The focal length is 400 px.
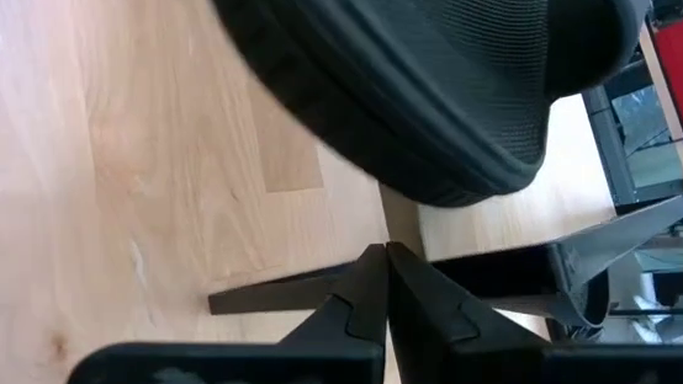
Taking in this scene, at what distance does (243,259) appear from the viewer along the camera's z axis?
232mm

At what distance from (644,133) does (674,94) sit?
1.240 feet

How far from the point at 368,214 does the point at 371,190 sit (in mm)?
22

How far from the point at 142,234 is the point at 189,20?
0.131 m

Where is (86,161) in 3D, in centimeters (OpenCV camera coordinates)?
(-11.9, -1.4, 18.7)

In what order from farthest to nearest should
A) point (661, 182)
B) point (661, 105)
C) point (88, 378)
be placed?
1. point (661, 182)
2. point (661, 105)
3. point (88, 378)

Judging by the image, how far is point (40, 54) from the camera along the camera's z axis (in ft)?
0.600

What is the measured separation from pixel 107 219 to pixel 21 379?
2.76 inches

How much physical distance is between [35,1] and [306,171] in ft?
0.550

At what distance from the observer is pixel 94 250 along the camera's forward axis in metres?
0.182

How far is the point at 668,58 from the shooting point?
6.714ft

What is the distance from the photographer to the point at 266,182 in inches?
9.95

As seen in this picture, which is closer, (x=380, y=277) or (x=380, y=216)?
(x=380, y=277)

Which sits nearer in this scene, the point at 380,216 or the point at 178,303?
the point at 178,303

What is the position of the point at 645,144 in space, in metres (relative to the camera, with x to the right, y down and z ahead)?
(1.812, -0.283, 2.339)

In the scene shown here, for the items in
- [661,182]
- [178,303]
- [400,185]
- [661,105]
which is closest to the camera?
[400,185]

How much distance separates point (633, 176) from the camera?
7.788 feet

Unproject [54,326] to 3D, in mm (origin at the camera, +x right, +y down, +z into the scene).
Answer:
(-120, 56, 167)

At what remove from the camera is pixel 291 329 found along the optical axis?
24.4cm

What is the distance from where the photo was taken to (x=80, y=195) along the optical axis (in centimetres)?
18.3

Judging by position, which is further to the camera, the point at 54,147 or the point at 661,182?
the point at 661,182

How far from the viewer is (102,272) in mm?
183

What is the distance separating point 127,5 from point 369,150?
0.712 ft
